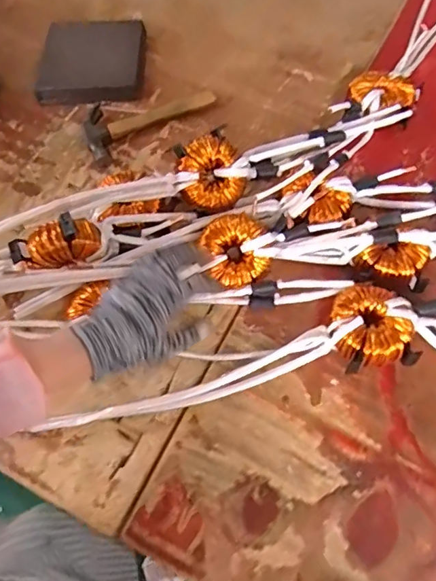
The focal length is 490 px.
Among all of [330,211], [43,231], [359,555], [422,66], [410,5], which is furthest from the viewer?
[410,5]

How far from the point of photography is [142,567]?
105.5 cm

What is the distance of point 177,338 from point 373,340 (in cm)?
23.1

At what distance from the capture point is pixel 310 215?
607 mm

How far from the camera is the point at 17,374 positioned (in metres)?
0.374

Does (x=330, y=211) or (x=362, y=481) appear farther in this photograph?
(x=330, y=211)

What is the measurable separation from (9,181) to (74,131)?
0.120 meters

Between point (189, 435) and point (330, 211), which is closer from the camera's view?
point (189, 435)

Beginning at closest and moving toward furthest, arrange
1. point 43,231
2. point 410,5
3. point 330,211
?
point 43,231 → point 330,211 → point 410,5

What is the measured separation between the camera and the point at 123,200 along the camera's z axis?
60.1 centimetres

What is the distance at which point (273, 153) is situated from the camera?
0.644 m

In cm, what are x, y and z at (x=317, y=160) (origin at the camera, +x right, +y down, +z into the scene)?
(13.2, -17.2, 63.5)

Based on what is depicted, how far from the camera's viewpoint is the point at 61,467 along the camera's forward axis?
0.532 meters

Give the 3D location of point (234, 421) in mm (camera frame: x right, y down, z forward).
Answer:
(19, 146, 547)

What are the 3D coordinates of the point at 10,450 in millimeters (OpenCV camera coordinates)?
(-230, 177, 546)

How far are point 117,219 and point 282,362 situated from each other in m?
0.262

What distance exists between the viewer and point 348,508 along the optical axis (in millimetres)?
510

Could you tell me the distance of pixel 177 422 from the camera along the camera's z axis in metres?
0.549

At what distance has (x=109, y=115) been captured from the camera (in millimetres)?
734

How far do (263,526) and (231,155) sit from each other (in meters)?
0.429

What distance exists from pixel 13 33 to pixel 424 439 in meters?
0.933

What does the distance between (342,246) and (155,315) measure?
0.911ft
